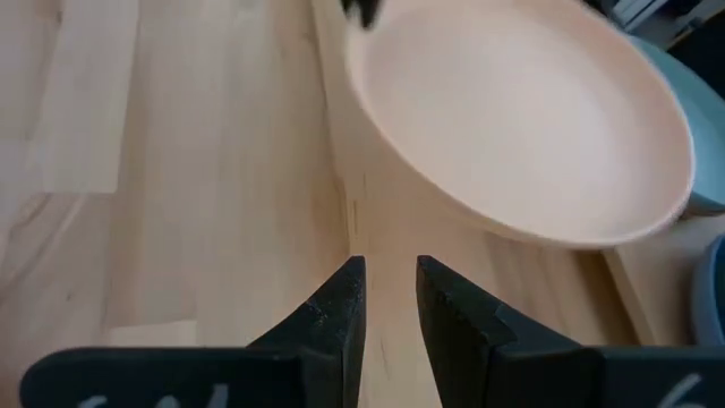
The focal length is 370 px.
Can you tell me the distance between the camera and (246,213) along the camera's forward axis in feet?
0.771

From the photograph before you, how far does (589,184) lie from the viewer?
0.668ft

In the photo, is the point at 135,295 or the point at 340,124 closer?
the point at 135,295

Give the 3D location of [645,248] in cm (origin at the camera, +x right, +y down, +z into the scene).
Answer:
(21.2, 3.1, 27.0)

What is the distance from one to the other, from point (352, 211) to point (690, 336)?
0.243 metres

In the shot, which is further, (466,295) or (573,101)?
(573,101)

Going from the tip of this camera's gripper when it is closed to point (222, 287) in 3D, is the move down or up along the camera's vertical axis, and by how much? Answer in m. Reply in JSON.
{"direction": "down", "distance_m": 0.028}

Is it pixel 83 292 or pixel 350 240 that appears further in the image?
pixel 350 240

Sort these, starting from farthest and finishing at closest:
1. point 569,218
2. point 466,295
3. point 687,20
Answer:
point 687,20
point 569,218
point 466,295

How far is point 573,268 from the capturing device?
0.987 ft

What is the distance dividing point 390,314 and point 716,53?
2292 mm

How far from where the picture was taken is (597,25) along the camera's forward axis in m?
0.243

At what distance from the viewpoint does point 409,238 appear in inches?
10.44

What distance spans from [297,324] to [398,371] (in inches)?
7.07

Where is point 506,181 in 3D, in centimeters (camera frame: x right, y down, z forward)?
(7.9, -1.3, 19.8)

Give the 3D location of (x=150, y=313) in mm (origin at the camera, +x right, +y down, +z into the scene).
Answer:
(-113, 57, 195)

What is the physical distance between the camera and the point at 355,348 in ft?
0.256

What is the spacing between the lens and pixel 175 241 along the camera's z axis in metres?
0.214

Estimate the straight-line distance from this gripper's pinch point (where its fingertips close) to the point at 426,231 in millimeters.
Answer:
167

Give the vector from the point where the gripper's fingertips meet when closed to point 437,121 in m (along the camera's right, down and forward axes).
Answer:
(0.034, -0.067, 0.103)

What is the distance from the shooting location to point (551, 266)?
29.4 centimetres

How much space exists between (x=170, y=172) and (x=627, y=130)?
28.5 cm

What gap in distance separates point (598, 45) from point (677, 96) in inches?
6.67

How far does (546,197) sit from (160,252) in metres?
0.217

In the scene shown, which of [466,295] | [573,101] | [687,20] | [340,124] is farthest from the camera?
[687,20]

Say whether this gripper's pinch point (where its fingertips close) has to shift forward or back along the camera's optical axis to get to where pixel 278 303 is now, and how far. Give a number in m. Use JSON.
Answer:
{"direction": "forward", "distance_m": 0.108}

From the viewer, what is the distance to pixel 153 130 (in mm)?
241
